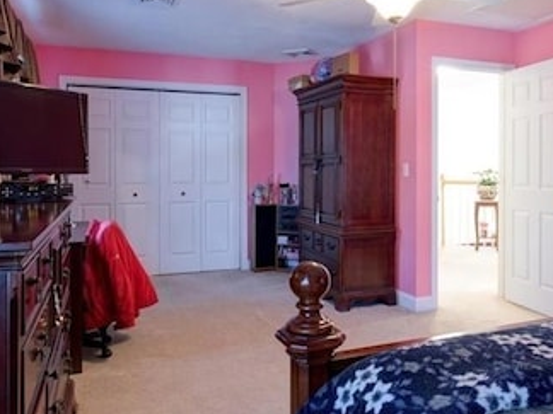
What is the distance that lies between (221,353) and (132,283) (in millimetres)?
720

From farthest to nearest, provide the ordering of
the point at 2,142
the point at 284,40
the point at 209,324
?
the point at 284,40
the point at 209,324
the point at 2,142

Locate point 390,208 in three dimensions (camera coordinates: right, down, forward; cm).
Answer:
(101, 1, 455)

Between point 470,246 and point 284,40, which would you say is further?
point 470,246

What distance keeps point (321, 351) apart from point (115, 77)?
16.1 ft

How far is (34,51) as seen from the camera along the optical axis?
15.6ft

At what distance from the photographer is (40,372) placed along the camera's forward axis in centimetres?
132

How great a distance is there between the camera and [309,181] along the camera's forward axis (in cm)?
507

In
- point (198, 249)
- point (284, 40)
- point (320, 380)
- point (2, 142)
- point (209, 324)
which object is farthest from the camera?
point (198, 249)

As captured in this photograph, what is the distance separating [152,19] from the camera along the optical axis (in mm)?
4243

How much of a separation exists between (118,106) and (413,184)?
3.22 metres

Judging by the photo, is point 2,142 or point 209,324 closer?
point 2,142

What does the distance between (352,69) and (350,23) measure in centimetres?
73

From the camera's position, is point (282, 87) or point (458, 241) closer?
point (282, 87)

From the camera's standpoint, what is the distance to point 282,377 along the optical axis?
3013 mm

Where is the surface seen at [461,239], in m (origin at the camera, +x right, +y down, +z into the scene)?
(2.87, 0.49, 7.95)

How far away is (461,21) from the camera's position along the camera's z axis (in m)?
4.16

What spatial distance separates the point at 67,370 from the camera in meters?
2.14

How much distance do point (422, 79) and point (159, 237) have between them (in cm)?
329

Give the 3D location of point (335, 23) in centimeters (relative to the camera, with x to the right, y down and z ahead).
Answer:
(50, -155, 425)

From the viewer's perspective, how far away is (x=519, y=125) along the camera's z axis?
4.29m

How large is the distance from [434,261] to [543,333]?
125 inches

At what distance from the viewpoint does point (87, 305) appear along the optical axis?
326 cm
